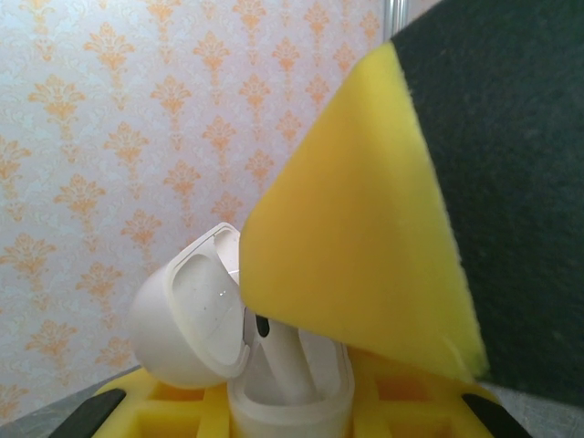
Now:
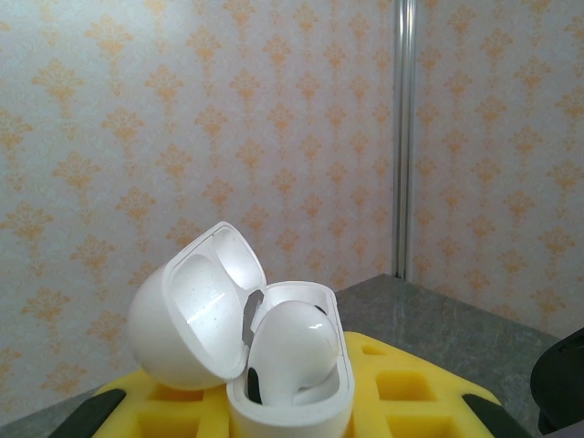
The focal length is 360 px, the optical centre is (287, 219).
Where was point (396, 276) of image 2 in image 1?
hidden
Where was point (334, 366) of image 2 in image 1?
moved
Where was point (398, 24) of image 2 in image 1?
out of view
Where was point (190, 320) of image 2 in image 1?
on the gripper
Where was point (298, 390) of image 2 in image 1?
moved
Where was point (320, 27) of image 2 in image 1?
out of view
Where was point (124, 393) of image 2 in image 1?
on the gripper
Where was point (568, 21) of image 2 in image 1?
out of view
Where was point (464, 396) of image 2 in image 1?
on the gripper
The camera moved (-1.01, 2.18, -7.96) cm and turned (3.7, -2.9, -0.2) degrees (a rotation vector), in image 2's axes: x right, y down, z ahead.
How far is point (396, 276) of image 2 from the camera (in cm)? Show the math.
Match in image 1: hidden, so can't triangulate
Depth by eye ~ 96.4 cm
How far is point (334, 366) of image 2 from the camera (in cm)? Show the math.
Match in image 1: it moved, so can't triangulate
Depth by eye ~ 6.6 cm
